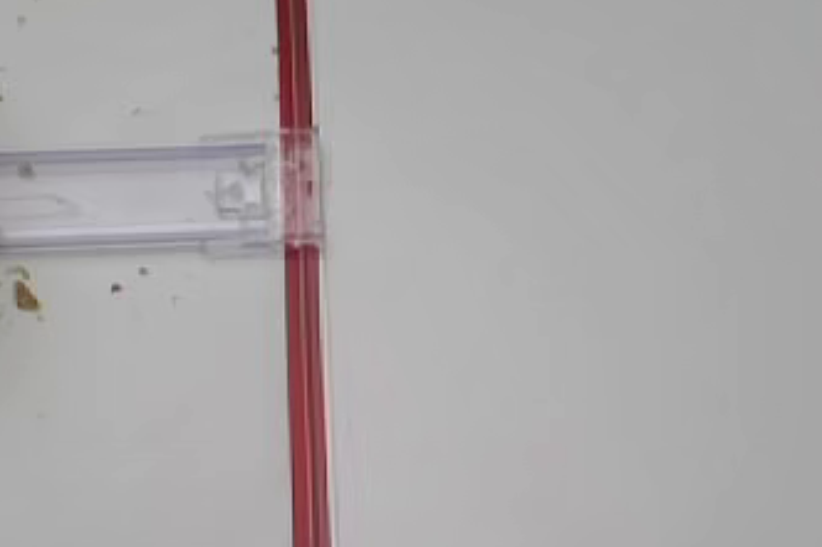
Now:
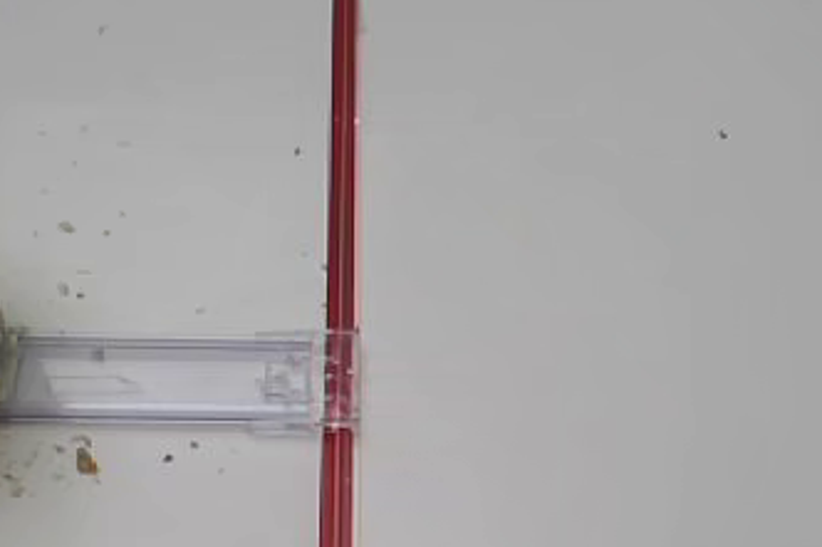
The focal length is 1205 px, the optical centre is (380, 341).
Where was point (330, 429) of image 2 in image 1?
[292, 246]
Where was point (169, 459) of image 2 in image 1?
[117, 288]
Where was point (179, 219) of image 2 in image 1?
[104, 0]
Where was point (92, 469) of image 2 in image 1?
[33, 304]
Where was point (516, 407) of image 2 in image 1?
[495, 209]
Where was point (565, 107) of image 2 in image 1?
out of view
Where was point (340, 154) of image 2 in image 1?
out of view
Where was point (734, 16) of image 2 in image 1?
out of view
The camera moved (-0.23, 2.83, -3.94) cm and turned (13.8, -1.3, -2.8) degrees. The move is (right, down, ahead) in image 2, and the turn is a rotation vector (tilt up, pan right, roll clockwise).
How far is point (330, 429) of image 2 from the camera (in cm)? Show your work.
Match in image 1: (292, 246)
Lens distortion: small
Corrected for the turn = (292, 246) rotated by (-13.8, 1.3, 2.8) degrees = (316, 534)
Disparity in y = 534 − 429 = 105 px
Pixels from centre = 534 − 341 = 193 px
Depth = (focal length × move down − pixels from centre × move ahead) ÷ disparity = (1205 × 2.83 − 193 × (-3.94)) ÷ 105 = (3410.15 − (-760.42)) ÷ 105 = 4170.57 ÷ 105 = 39.7 cm
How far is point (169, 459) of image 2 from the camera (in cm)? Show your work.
Match in image 1: (117, 288)
Lens distortion: small
Corrected for the turn = (117, 288) rotated by (-13.8, 1.3, 2.8) degrees = (137, 568)
Disparity in y = 568 − 459 = 109 px
Pixels from centre = 568 − 341 = 227 px
Depth = (focal length × move down − pixels from centre × move ahead) ÷ disparity = (1205 × 2.83 − 227 × (-3.94)) ÷ 109 = (3410.15 − (-894.38)) ÷ 109 = 4304.53 ÷ 109 = 39.5 cm
